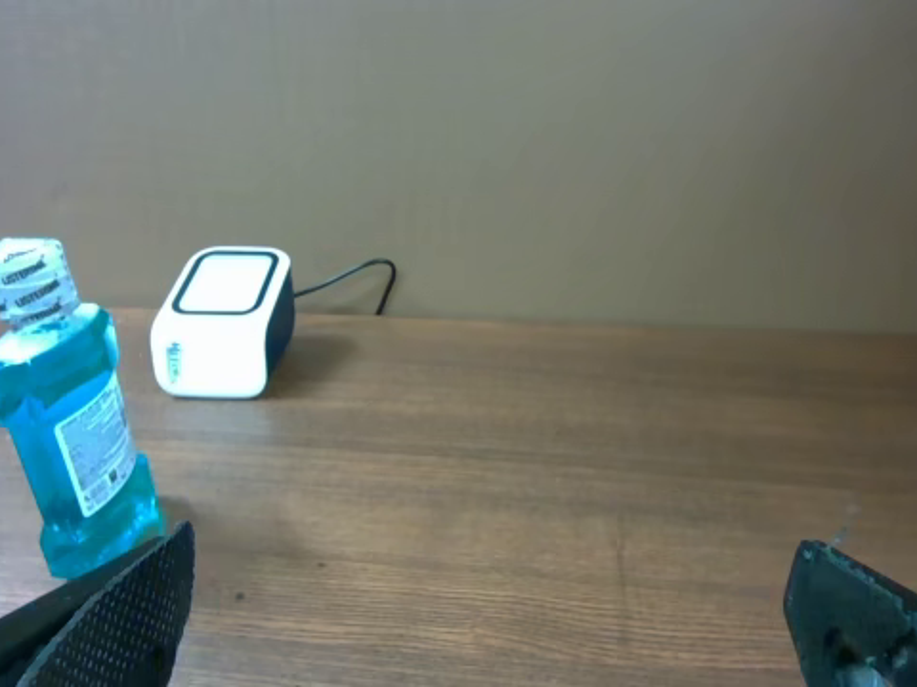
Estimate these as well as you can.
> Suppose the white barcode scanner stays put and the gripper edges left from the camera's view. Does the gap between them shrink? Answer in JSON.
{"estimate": "yes"}
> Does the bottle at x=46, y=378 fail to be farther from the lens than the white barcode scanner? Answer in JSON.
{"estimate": "yes"}
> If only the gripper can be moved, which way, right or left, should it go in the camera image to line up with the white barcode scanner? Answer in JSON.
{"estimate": "left"}
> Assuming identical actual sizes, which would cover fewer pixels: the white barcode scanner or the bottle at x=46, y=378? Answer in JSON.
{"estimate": "the white barcode scanner"}
